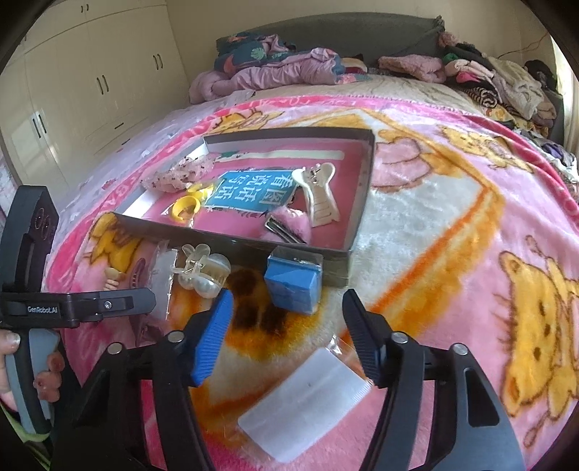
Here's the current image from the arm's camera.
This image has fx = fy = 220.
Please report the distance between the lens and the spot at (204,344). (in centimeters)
7.3 centimeters

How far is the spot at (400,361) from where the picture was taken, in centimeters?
6.1 centimeters

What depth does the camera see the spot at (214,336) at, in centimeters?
8.5 centimeters

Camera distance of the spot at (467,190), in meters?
0.200 meters

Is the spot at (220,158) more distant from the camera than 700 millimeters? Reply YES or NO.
NO

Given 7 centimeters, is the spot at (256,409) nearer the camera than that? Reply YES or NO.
NO

